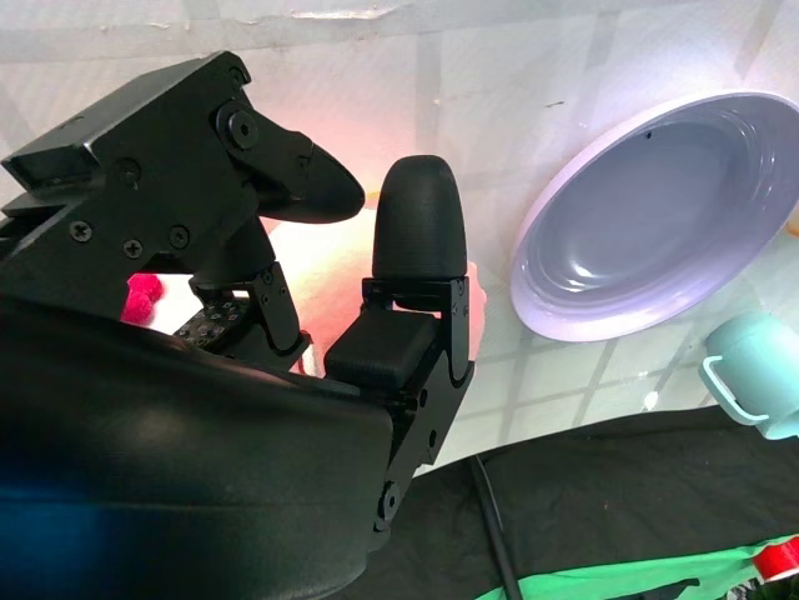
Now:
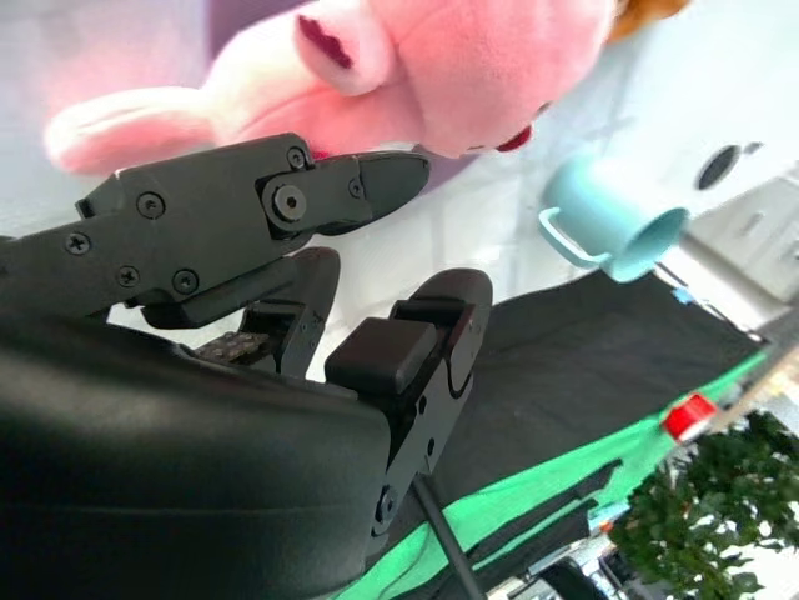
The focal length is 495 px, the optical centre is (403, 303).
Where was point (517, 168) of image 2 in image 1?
[694, 315]
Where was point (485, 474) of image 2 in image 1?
[563, 557]
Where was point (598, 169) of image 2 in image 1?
[770, 332]
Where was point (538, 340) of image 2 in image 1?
[638, 439]
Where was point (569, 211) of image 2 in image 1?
[733, 364]
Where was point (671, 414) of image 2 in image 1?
[764, 551]
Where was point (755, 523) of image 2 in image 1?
out of view
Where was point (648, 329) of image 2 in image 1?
[755, 456]
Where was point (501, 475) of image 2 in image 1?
[579, 563]
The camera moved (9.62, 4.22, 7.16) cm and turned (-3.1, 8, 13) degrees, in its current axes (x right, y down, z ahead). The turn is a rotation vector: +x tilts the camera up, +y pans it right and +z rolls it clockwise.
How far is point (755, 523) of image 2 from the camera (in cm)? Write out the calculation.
Same point in image 1: out of view, so can't triangulate
Estimated depth: about 268.2 cm
